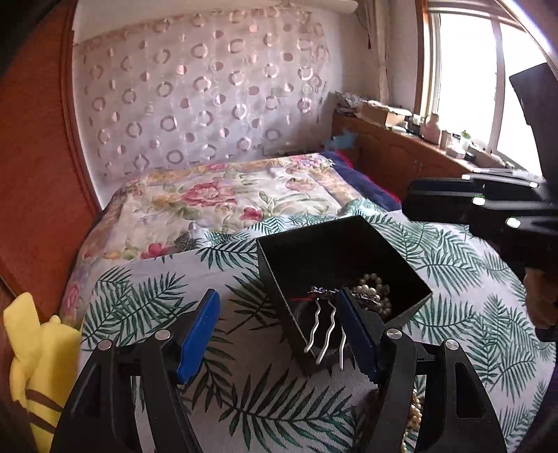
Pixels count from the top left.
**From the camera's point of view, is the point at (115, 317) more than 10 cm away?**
Yes.

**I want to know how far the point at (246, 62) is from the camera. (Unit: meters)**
1.368 m.

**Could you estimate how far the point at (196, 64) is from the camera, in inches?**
48.8 in.

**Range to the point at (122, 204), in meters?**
0.852 m.

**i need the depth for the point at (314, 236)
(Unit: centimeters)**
22.6 cm.

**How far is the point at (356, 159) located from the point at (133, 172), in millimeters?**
2067 mm.

